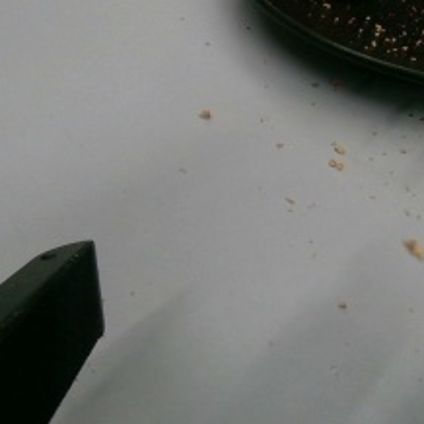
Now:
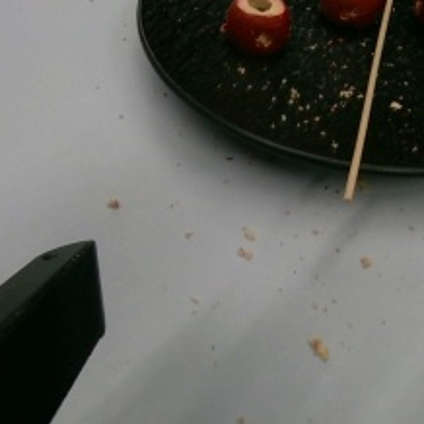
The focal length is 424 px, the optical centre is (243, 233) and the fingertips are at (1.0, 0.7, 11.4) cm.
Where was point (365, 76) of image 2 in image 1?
out of view
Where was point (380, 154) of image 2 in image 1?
out of view
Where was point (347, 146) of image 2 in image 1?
out of view
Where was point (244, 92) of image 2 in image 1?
[332, 22]
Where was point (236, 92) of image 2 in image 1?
[325, 21]
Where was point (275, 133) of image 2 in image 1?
[369, 52]
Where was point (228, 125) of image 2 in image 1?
[325, 41]
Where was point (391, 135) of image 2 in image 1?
out of view
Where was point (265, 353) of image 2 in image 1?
[362, 249]
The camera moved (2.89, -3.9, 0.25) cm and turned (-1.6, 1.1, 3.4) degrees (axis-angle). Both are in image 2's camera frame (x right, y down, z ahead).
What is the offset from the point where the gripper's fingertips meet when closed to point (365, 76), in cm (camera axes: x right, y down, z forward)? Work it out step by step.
Match in image 1: out of view, so can't triangulate
Estimated depth: about 19.3 cm
Right of the camera = (x - centre x) * depth / focal length = (365 - 243) * 19.3 / 424 = 5.6 cm
Down from the camera = (y - centre y) * depth / focal length = (76 - 233) * 19.3 / 424 = -7.1 cm
From the fingertips = (right, down, depth) - fingertips = (5.6, -7.1, 19.3) - (1.0, 0.7, 11.4) = (4.6, -7.8, 7.9) cm
Between the fingers? no
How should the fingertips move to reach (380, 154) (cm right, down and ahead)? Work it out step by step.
Match in image 1: out of view, so can't triangulate
Estimated depth: about 15.3 cm
Right of the camera = (x - centre x) * depth / focal length = (380 - 243) * 15.3 / 424 = 4.9 cm
Down from the camera = (y - centre y) * depth / focal length = (154 - 233) * 15.3 / 424 = -2.9 cm
From the fingertips = (right, down, depth) - fingertips = (4.9, -2.9, 15.3) - (1.0, 0.7, 11.4) = (3.9, -3.6, 3.9) cm
Between the fingers? no
